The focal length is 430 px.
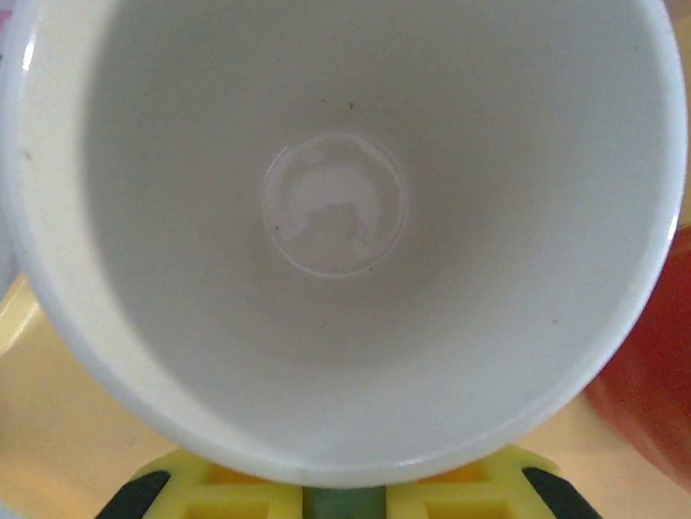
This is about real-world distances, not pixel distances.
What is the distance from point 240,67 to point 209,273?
3.8 centimetres

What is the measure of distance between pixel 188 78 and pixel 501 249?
6.1 cm

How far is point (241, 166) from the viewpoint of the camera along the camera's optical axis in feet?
0.35

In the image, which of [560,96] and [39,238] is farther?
[560,96]

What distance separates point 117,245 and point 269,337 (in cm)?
3.1

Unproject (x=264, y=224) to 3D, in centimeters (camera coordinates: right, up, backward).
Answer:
(-2.5, 1.1, -13.5)

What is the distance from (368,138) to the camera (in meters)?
0.14

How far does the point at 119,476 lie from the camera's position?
0.15 metres

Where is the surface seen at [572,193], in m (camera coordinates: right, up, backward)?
(0.035, 0.010, -0.067)

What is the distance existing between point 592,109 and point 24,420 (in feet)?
0.62

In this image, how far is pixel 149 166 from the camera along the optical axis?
67mm

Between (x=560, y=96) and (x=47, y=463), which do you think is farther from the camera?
(x=47, y=463)

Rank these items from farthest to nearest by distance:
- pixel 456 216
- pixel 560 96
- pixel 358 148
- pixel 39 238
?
pixel 358 148 > pixel 456 216 > pixel 560 96 > pixel 39 238

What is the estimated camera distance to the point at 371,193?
13.9 cm

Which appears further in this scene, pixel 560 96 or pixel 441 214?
pixel 441 214

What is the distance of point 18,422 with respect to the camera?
5.90 inches

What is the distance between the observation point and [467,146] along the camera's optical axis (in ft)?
0.30

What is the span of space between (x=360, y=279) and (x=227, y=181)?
51mm

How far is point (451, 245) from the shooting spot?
98mm

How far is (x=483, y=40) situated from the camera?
0.231 feet

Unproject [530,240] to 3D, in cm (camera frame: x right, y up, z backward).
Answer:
(3.1, 0.3, -7.3)

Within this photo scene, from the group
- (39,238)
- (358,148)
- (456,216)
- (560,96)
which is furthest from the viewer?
(358,148)
